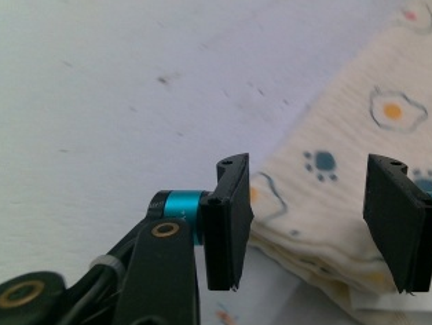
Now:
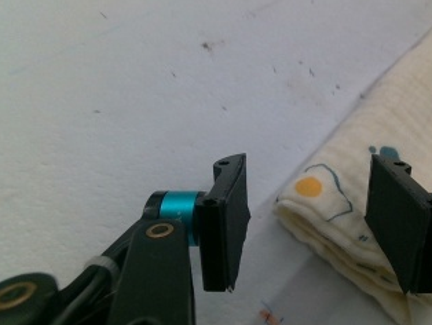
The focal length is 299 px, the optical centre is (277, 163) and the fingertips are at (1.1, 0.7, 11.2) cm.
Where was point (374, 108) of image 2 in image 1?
[311, 118]
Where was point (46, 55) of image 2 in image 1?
[14, 106]
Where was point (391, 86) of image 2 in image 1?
[326, 96]
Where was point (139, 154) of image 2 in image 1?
[103, 184]
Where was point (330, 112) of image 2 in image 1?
[279, 125]
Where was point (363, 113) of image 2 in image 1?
[301, 123]
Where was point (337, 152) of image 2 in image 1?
[276, 160]
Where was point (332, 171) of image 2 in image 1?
[268, 177]
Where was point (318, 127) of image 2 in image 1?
[267, 140]
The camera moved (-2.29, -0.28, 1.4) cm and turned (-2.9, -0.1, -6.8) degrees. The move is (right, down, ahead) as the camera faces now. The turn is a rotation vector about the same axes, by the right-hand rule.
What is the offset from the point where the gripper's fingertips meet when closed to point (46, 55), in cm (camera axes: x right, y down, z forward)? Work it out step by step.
Same point in image 1: (14, 106)
Lens distortion: small
Without the rotation = (14, 106) rotated by (2.9, 0.1, 6.8) degrees = (21, 59)
Parallax in x = 21 - 46 = -25 px
Pixels from centre = 21 - 277 = -256 px
Depth = (focal length * move right - pixels from centre * move ahead) / parallax = (299 * (-2.29) - (-256) * 1.4) / (-25) = (-684.71 - (-358.4)) / (-25) = -326.31 / (-25) = 13.1 cm
Right of the camera ~ -10.3 cm
Down from the camera ~ -4.8 cm
Offset = (right, down, depth) - fingertips = (-10.3, -4.8, 13.1) - (1.1, 0.7, 11.2) = (-11.4, -5.5, 1.9) cm
Would the fingertips close on that exact spot? no
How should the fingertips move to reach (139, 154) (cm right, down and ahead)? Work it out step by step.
Same point in image 1: (103, 184)
Lens distortion: small
Without the rotation = (103, 184) rotated by (2.9, 0.1, 6.8) degrees = (103, 148)
Parallax in x = 103 - 139 = -36 px
Pixels from centre = 103 - 277 = -174 px
Depth = (focal length * move right - pixels from centre * move ahead) / parallax = (299 * (-2.29) - (-174) * 1.4) / (-36) = (-684.71 - (-243.6)) / (-36) = -441.11 / (-36) = 12.3 cm
Right of the camera = (x - centre x) * depth / focal length = (139 - 277) * 12.3 / 299 = -5.7 cm
Down from the camera = (y - centre y) * depth / focal length = (154 - 163) * 12.3 / 299 = -0.4 cm
Offset = (right, down, depth) - fingertips = (-5.7, -0.4, 12.3) - (1.1, 0.7, 11.2) = (-6.8, -1.1, 1.1) cm
Would the fingertips close on that exact spot? no
